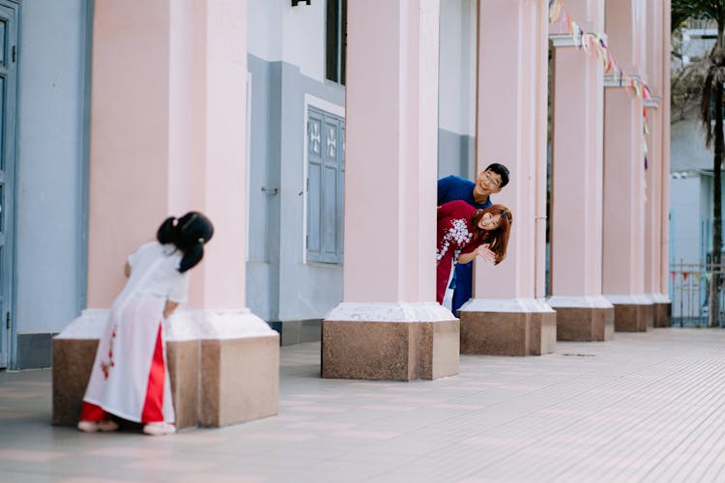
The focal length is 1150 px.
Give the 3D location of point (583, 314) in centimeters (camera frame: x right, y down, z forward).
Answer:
(281, 93, 1462)

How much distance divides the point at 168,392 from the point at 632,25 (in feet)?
47.6

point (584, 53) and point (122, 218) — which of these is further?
point (584, 53)

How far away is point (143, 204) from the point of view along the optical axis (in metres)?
6.00

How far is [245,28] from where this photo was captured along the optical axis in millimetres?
6461

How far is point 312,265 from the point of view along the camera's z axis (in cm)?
1368

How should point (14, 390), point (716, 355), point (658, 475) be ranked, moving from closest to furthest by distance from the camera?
point (658, 475) → point (14, 390) → point (716, 355)

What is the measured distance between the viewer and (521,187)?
1189 centimetres

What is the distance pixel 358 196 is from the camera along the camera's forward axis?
8.75 metres

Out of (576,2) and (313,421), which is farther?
(576,2)

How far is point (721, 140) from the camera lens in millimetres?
24609

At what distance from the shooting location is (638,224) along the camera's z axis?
1908 cm

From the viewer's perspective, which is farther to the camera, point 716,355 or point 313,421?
point 716,355

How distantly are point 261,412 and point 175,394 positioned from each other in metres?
0.66

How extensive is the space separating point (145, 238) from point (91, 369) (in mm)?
729

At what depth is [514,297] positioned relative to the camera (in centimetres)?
1170

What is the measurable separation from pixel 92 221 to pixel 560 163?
9.60 metres

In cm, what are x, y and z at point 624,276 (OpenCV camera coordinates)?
(426, 57, 1864)

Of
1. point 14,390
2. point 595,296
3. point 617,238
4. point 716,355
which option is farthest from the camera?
point 617,238

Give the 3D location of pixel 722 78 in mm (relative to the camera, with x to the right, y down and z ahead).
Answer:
(7805, -3531, 24922)

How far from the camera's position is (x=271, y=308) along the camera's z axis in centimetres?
1280

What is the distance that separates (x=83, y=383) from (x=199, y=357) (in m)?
0.60

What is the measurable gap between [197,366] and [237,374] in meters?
0.23
